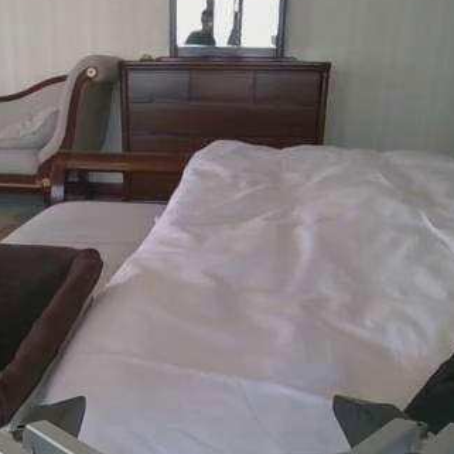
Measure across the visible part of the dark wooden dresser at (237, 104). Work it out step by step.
Actual span ≈ 109.6 cm
Edge pixels: (122, 107), (326, 102)
Apparent span = √((326 − 122)² + (107 − 102)²) = 204 px
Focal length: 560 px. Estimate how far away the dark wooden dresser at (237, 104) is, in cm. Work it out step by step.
Distance from the camera = focal length × actual span ÷ apparent span = 560 × 109.6 ÷ 204 = 300.9 cm
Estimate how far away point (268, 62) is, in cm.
291.9
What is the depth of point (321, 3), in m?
3.17
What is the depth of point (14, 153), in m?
2.94
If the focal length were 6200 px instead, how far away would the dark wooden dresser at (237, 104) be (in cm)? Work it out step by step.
Distance from the camera = focal length × actual span ÷ apparent span = 6200 × 109.6 ÷ 204 = 3331.0 cm
